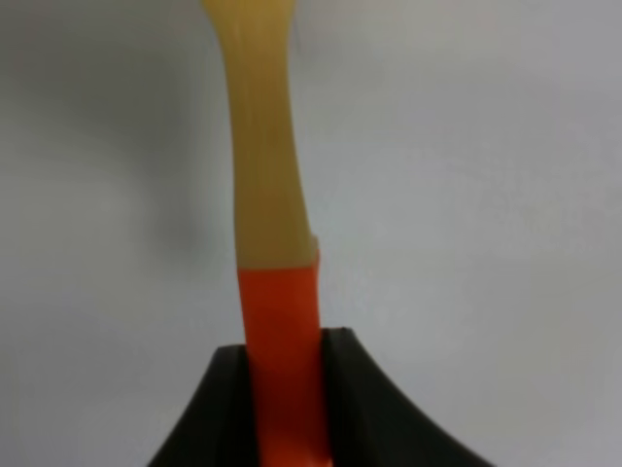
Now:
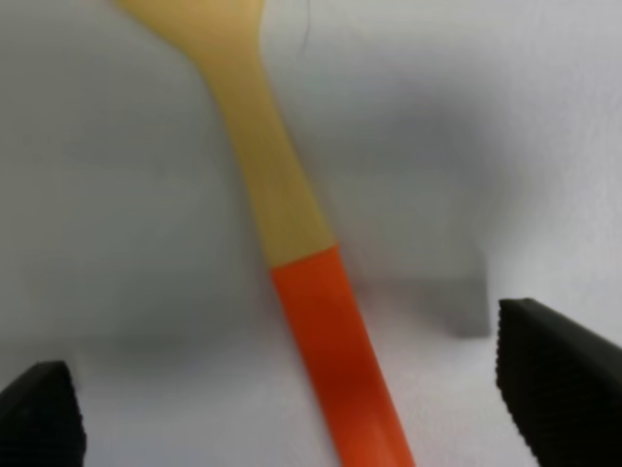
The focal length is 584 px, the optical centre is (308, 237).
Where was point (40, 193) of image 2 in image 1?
out of view
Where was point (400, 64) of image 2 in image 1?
out of view
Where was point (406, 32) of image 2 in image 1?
out of view
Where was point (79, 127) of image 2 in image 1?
out of view
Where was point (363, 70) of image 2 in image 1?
out of view
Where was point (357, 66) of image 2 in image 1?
out of view
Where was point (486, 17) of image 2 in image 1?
out of view
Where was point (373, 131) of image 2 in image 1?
out of view
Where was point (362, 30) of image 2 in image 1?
out of view
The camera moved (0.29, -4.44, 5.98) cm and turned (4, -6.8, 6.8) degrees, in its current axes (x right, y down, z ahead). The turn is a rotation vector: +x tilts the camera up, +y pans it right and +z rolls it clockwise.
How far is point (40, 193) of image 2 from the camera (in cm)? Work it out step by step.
Same point in image 1: out of view, so can't triangulate
Depth ≈ 12.5 cm
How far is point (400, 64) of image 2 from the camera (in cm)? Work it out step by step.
Same point in image 1: out of view, so can't triangulate
Depth ≈ 11.7 cm
